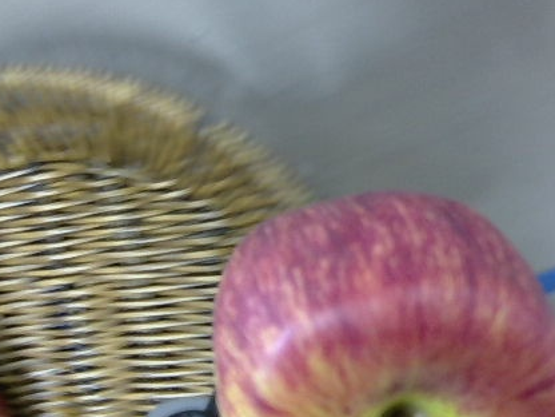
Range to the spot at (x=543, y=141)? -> 208 mm or so.
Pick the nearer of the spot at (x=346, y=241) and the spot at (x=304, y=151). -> The nearer one is the spot at (x=346, y=241).
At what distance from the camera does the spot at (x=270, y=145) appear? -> It's roughly 212 mm from the lens.
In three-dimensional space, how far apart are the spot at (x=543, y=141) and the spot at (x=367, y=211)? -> roughly 122 mm
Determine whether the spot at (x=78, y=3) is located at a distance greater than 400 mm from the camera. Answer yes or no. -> no
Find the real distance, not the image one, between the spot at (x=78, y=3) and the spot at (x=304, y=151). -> My estimate is 90 mm.
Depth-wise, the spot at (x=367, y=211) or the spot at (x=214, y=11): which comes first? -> The spot at (x=367, y=211).
